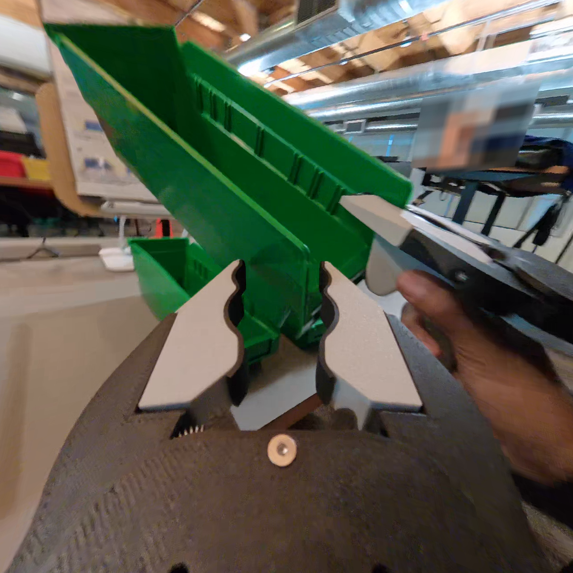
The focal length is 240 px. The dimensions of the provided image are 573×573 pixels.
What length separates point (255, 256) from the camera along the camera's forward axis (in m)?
0.15

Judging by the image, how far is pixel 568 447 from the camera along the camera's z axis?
0.389ft

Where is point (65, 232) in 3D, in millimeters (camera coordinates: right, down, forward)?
(-2656, -644, 2889)

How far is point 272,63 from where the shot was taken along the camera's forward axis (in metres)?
3.69

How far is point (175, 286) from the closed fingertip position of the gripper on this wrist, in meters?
0.17

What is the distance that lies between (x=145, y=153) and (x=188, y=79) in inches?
4.61

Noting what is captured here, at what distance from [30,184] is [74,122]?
4.367ft

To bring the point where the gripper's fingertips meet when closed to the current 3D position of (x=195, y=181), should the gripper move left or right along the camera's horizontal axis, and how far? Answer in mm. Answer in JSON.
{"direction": "left", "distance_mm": 58}

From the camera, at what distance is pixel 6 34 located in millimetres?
4117

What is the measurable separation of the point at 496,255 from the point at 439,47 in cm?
634.4

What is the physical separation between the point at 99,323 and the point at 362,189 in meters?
0.39

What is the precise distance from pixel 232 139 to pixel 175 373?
236 mm

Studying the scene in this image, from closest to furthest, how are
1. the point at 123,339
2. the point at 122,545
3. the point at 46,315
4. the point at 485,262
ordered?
1. the point at 122,545
2. the point at 485,262
3. the point at 123,339
4. the point at 46,315

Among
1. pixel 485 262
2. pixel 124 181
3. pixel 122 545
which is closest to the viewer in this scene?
pixel 122 545

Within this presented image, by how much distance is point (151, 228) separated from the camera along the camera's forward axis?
377.3 centimetres

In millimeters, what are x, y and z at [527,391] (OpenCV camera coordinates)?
(127, 55, 126)

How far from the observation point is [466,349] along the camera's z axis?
0.452 feet

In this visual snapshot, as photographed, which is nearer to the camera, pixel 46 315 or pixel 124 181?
pixel 46 315

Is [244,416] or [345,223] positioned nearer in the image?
[345,223]

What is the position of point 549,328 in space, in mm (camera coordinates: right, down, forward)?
(118, 19, 107)

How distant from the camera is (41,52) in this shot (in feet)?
14.41

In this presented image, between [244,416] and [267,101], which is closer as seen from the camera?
[267,101]

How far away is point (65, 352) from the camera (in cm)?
28.9

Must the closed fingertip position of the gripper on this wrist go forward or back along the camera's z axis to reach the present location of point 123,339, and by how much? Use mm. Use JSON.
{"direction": "forward", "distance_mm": 171}

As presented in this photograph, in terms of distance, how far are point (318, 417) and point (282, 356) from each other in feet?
0.38

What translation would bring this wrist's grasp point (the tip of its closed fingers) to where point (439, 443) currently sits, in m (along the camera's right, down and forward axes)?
(0.035, 0.051, -0.098)

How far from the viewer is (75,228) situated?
3.02 m
